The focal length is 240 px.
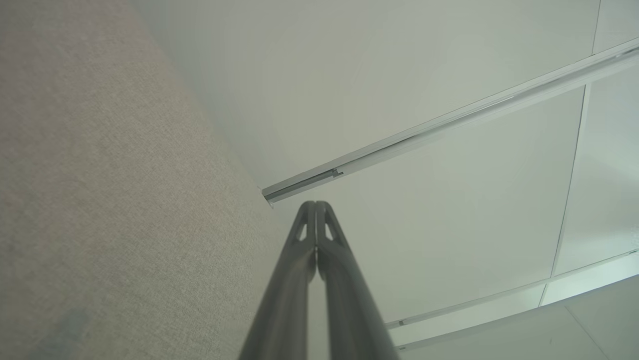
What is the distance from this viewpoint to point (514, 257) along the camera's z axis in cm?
105.5

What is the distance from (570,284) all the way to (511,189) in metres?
0.93

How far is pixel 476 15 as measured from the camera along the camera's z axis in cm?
56.5

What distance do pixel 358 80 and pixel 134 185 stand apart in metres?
0.57

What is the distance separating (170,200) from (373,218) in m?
0.74

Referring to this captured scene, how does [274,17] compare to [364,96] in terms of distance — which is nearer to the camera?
[274,17]

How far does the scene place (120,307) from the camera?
0.484ft

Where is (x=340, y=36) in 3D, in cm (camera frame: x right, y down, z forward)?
(4.8, -36.1, 56.4)

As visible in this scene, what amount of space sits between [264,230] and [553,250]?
1341mm

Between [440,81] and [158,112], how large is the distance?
26.08 inches

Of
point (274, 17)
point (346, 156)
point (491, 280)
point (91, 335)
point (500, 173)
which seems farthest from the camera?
point (491, 280)

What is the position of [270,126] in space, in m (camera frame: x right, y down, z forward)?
(-0.134, -0.175, 0.668)

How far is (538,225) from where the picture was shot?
96.0cm

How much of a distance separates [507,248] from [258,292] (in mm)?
1149

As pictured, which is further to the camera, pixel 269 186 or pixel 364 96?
pixel 269 186

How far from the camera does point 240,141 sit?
26.90 inches

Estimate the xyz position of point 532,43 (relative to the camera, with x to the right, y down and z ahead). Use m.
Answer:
(0.560, -0.385, 0.608)

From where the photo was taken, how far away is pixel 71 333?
0.398ft

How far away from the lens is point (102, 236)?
15.1 centimetres

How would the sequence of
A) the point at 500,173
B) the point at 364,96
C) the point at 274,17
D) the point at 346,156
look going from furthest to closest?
1. the point at 500,173
2. the point at 346,156
3. the point at 364,96
4. the point at 274,17

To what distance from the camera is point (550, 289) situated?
1.25 meters

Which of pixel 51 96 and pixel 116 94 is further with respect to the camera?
pixel 116 94
